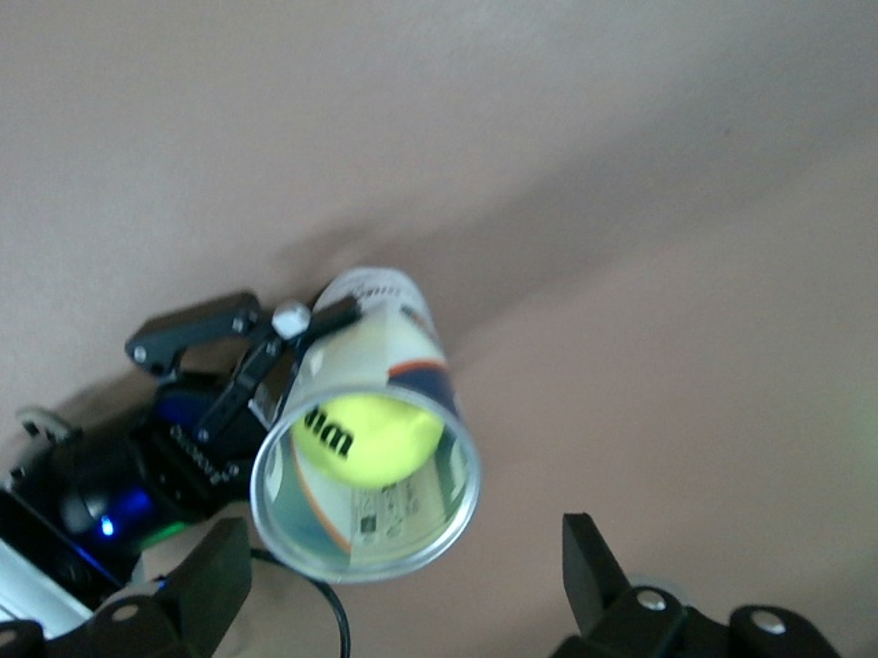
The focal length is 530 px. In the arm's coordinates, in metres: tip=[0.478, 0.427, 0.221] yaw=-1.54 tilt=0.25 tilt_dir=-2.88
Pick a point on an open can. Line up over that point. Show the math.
Open can: pixel (364, 447)
Spot straight below the gripper: (405, 421)
Gap right in the image ≈ -0.018 m
Gap up in the image ≈ -0.011 m
Image right, in the arm's axes = (cos(yaw), sin(yaw)) = (cos(-1.54), sin(-1.54)) = (0.031, -1.000)
Image up, in the arm's axes = (-sin(yaw), cos(yaw)) = (1.000, 0.031)
Move = gap right × image right + gap up × image up = -0.018 × (0.031, -1.000) + (-0.011) × (1.000, 0.031) = (-0.012, 0.018) m
New position = tip + move = (0.478, 0.427) + (-0.012, 0.018) = (0.466, 0.445) m
Distance to move = √((-0.012)² + 0.018²) = 0.022 m
Lined up before moving (within 0.02 m)? 0.022 ≥ 0.02, so no
